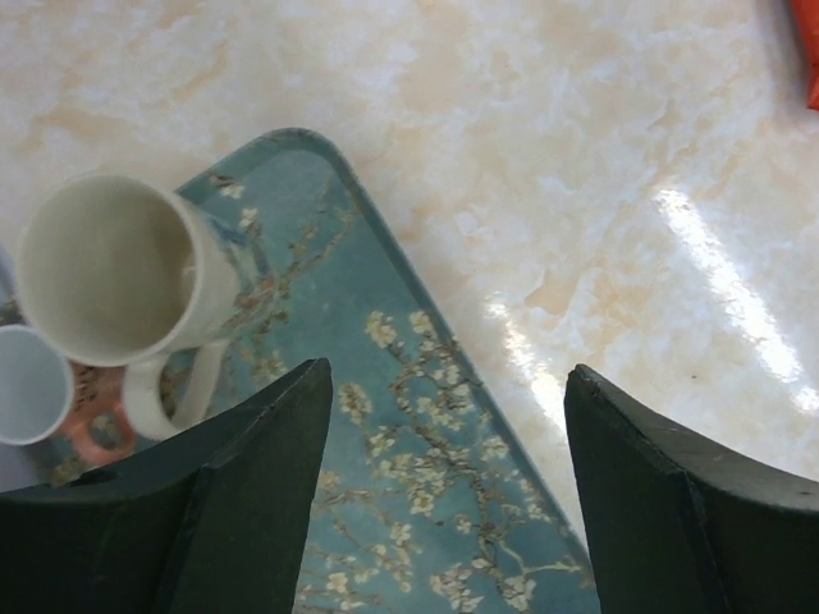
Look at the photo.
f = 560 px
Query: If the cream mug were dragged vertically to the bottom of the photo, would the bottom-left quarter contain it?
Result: Yes.
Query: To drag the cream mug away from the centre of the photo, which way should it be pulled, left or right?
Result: Left.
